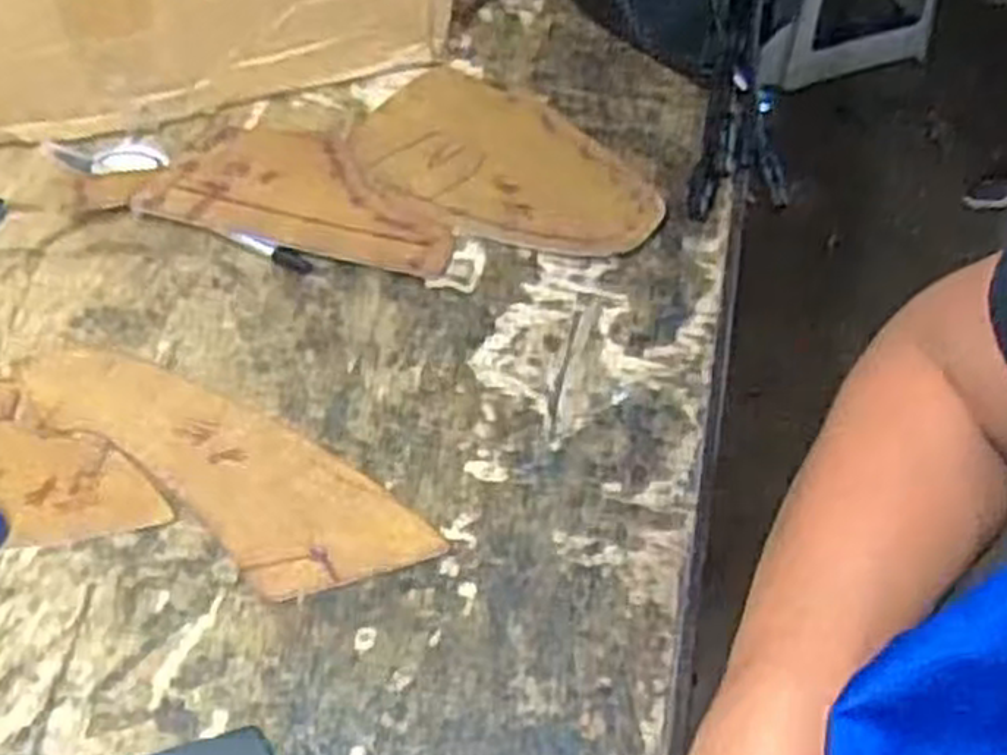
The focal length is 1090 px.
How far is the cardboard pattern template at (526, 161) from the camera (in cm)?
53.2
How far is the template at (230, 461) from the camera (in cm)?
42.4
